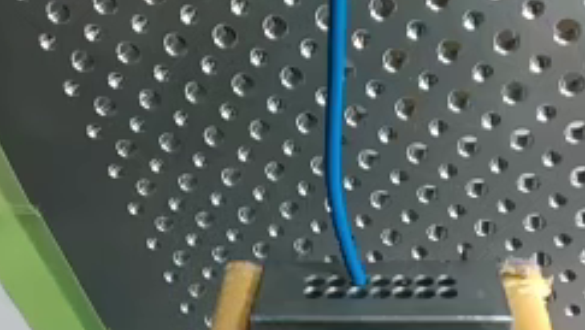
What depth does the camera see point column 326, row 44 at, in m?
Roughly 0.264 metres.
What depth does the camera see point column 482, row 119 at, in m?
Roughly 0.266 metres.
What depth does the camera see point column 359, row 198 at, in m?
Roughly 0.298 metres.
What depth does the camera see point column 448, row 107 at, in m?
Roughly 0.266 metres.
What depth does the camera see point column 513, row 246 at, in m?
Roughly 0.295 metres.
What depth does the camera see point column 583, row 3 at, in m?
Roughly 0.234 metres.
